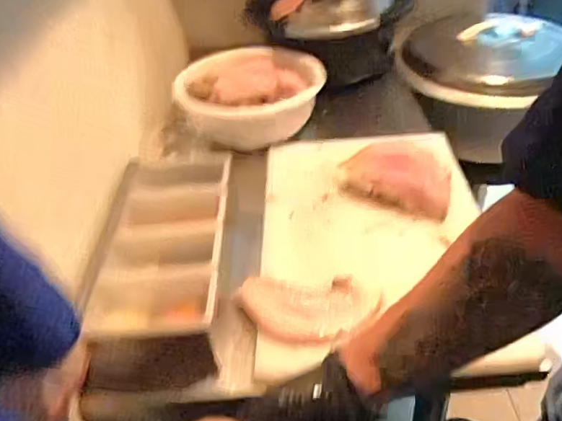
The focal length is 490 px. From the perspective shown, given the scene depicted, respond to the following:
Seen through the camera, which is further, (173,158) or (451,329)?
(173,158)

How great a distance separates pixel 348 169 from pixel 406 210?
0.360 feet

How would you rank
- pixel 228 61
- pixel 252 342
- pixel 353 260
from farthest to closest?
pixel 228 61, pixel 353 260, pixel 252 342

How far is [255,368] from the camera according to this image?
0.52m

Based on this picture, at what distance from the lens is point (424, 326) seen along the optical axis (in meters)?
0.38

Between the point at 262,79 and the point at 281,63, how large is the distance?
0.06 metres

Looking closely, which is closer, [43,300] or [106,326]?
[43,300]

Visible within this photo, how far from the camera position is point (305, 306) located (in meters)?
0.55

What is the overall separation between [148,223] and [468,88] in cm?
66.0

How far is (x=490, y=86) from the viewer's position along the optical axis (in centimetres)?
90.9

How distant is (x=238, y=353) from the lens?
520mm

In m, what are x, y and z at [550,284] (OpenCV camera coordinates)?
(0.195, 0.054, 0.344)

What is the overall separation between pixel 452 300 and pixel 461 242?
0.05m

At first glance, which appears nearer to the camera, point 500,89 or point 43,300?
point 43,300

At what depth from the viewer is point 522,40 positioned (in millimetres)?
976

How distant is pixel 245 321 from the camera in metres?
0.54

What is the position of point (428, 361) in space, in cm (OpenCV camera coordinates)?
(11.8, 12.0, 38.2)

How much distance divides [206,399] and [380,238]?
0.970 feet

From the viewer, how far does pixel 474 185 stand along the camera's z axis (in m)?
0.62

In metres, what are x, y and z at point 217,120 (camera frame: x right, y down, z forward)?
(-0.103, -0.147, 0.796)

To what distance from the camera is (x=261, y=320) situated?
54.3 cm

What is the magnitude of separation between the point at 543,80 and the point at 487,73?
10.2cm

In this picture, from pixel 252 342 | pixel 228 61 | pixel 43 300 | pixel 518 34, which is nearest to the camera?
pixel 43 300
